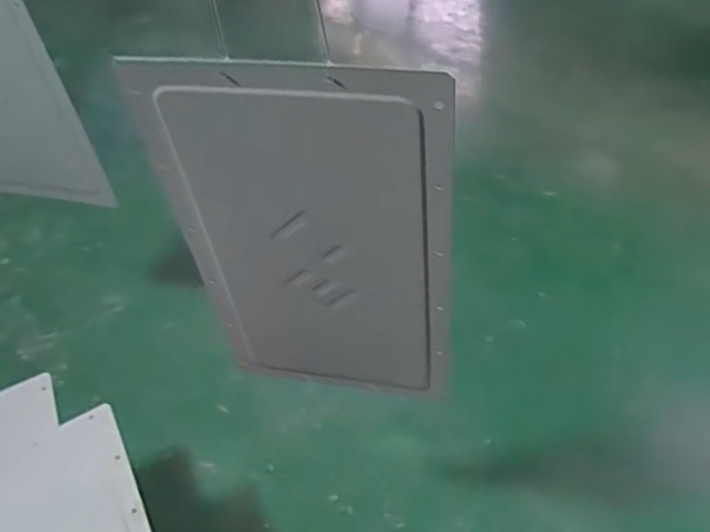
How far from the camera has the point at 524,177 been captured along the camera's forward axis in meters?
2.103

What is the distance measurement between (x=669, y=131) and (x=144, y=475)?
5.899 feet

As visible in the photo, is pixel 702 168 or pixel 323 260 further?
pixel 702 168

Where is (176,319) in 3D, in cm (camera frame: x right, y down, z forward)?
(-48.3, 14.4, 179.0)

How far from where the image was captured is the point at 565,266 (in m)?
1.802

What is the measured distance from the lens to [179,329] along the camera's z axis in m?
1.766

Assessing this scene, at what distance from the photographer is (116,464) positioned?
1.058m

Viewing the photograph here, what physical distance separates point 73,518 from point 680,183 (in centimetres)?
172.8

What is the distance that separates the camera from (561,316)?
5.653ft

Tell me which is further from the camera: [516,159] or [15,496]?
[516,159]

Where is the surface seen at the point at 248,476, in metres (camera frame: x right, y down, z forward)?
(-0.241, 0.476, 1.498)

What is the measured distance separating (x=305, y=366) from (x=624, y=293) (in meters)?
1.120

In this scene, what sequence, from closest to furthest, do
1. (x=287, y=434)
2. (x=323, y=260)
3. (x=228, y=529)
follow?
(x=323, y=260) < (x=228, y=529) < (x=287, y=434)

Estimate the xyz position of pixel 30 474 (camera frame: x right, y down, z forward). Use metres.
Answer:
(-0.512, 0.329, 1.045)

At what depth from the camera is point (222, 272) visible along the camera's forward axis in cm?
82.1

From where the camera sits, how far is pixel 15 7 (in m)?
0.959

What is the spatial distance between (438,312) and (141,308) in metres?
1.264

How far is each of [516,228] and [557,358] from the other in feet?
1.368

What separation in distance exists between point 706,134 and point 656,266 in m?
0.513

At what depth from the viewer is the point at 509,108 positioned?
8.401 ft

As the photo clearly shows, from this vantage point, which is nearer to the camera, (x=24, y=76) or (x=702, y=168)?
(x=24, y=76)

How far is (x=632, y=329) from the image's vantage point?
1.689 metres

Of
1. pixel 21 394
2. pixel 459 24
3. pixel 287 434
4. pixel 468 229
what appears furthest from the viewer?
pixel 459 24
